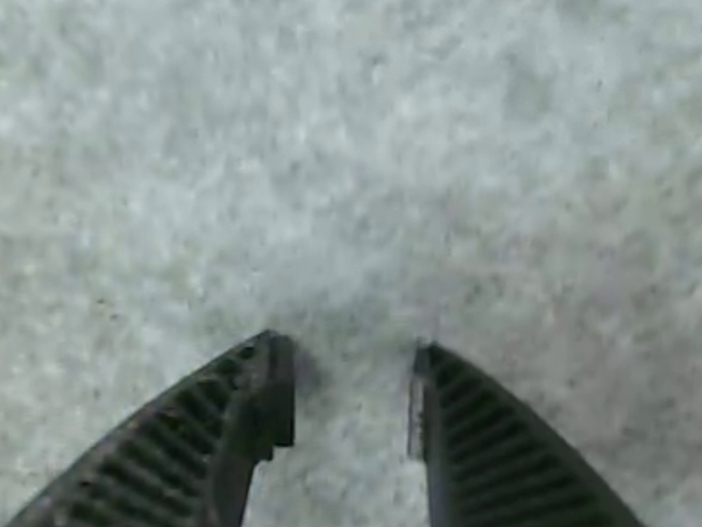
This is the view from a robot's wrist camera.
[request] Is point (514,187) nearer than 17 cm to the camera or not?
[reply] Yep
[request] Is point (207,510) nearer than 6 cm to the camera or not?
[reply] Nope
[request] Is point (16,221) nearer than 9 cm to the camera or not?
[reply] Nope
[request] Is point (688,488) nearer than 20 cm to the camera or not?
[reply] Yep
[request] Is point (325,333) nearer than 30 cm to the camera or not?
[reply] Yep
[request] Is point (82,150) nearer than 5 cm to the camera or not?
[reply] Nope
